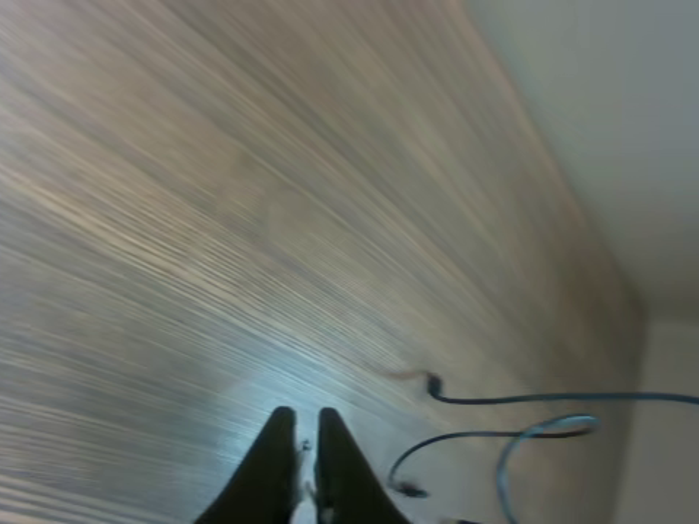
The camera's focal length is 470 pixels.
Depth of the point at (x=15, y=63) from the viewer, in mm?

The point at (x=15, y=63) appears at a camera distance of 212 mm.

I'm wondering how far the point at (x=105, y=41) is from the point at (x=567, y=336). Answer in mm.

The vector from the point at (x=567, y=336) to the point at (x=105, y=41) has a length of 660 mm.

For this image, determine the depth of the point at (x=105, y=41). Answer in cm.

Looking through the camera, the point at (x=105, y=41) is about 24.2 cm away.

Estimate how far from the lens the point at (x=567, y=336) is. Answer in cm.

The distance from the camera to the point at (x=567, y=336) is 68.6 cm.

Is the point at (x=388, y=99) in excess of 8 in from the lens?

Yes

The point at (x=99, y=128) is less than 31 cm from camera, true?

Yes

